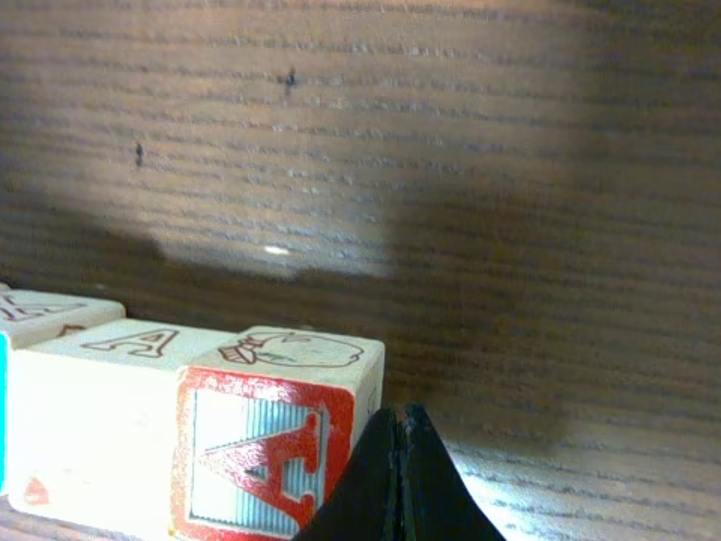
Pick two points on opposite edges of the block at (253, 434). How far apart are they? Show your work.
Physical size ≈ 3.0 cm
Edge pixels: (177, 429), (355, 441)
Apparent size = √((355 − 177)² + (441 − 429)²) = 178 px
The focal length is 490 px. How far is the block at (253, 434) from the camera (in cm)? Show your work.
Depth = focal length × physical size ÷ apparent size = 490 × 3.0 ÷ 178 = 8.3 cm
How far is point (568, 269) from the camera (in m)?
0.095
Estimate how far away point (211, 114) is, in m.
0.104
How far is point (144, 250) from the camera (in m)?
0.109
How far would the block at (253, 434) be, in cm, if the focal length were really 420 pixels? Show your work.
Depth = focal length × physical size ÷ apparent size = 420 × 3.0 ÷ 178 = 7.1 cm
